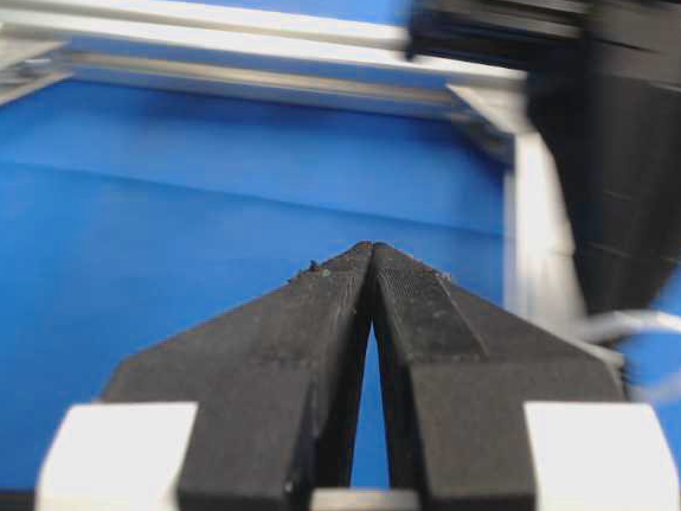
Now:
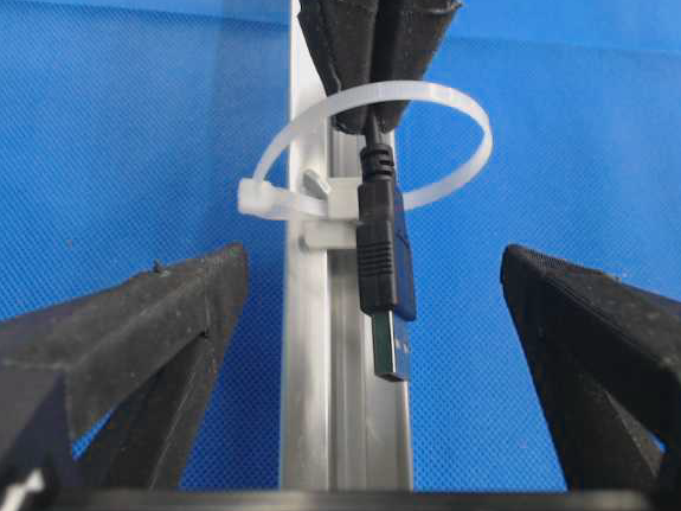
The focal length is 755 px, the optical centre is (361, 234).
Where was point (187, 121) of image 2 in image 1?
hidden
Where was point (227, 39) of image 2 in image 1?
[457, 245]
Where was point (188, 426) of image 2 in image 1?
on the gripper
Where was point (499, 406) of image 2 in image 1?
out of view
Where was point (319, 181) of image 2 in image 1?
hidden
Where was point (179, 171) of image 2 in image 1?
hidden
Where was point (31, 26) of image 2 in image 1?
[302, 225]
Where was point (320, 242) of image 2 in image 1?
hidden
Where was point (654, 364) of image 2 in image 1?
on the gripper
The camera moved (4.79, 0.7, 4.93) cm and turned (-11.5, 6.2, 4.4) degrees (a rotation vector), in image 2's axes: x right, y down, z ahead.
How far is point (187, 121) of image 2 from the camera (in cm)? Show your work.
Same point in image 1: hidden, so can't triangulate
Estimated depth ≈ 23.2 cm
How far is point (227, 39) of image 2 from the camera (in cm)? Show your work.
Same point in image 1: (457, 245)
Lens distortion: small
Corrected for the turn = (457, 245) rotated by (11.5, -6.2, -4.4) degrees = (370, 88)
Disparity in x = 370 - 227 = 143 px
Pixels from centre = 370 - 361 = 9 px
Depth = (focal length · move right - pixels from centre · move ahead) / disparity = (755 · 4.79 - 9 · 4.93) / 143 = (3616.45 - 44.37) / 143 = 3572.08 / 143 = 25.0 cm
